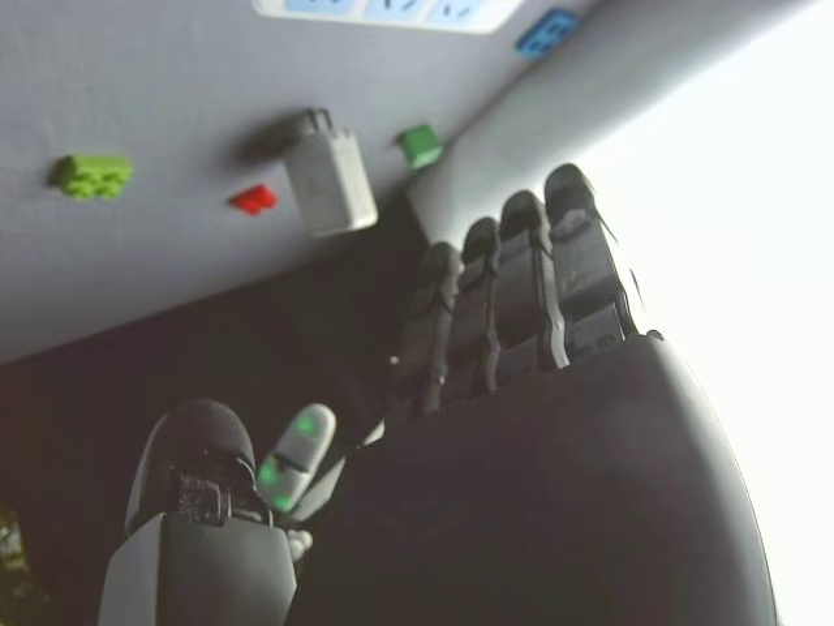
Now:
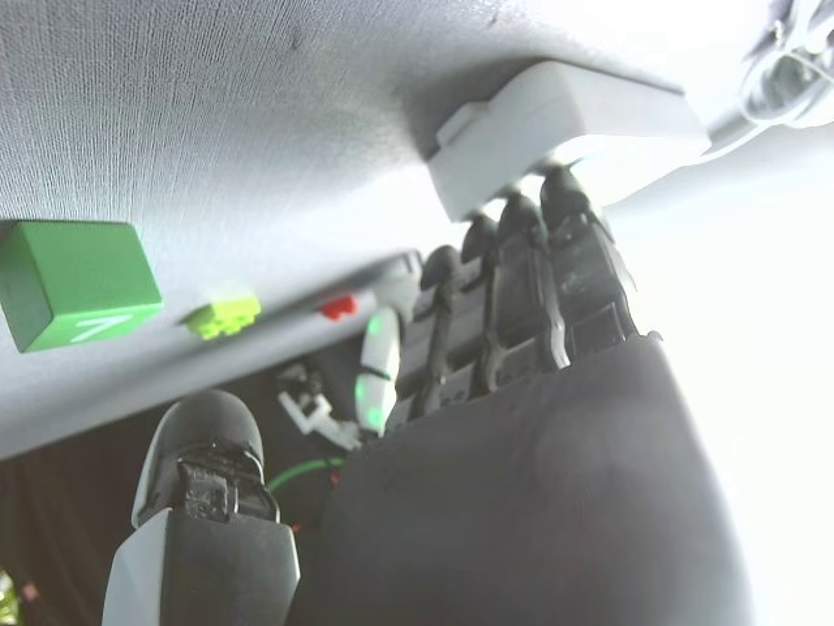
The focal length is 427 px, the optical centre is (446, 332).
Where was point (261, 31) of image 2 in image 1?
out of view
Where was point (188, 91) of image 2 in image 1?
out of view
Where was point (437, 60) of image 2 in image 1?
out of view
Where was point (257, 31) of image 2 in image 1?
out of view
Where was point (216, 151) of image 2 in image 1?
out of view
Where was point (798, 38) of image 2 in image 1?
out of view
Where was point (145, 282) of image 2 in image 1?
out of view
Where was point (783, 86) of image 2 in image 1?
out of view
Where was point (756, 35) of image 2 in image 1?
out of view
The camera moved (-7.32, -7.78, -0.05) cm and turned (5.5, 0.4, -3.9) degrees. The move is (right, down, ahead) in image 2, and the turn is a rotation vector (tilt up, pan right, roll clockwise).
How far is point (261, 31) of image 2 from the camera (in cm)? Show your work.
Same point in image 1: out of view, so can't triangulate
Estimated depth ≈ 9.2 cm
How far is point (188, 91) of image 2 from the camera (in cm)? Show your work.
Same point in image 1: out of view, so can't triangulate
Estimated depth ≈ 9.8 cm
